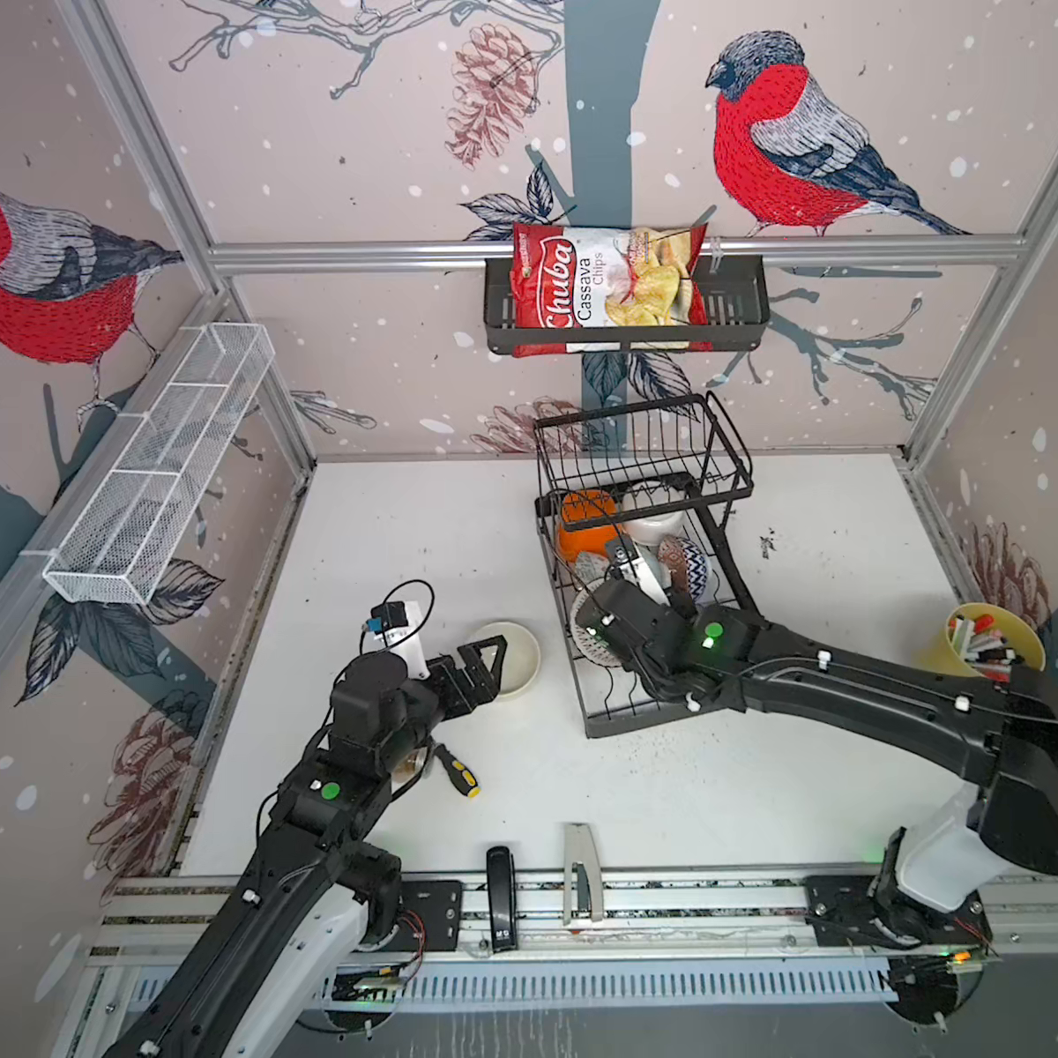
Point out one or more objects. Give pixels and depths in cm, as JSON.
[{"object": "yellow black screwdriver", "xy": [460, 776], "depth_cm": 83.5}, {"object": "grey metal bracket", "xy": [578, 843], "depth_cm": 77.8}]
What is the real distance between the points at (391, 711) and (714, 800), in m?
0.47
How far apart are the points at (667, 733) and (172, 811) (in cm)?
68.5
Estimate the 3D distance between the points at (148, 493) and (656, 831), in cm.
74.4
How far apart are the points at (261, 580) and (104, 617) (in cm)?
35.1
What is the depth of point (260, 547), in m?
1.15
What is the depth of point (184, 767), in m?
0.91
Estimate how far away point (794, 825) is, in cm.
83.2
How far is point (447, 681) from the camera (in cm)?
68.6
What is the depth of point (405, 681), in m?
0.60
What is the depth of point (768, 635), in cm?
54.5
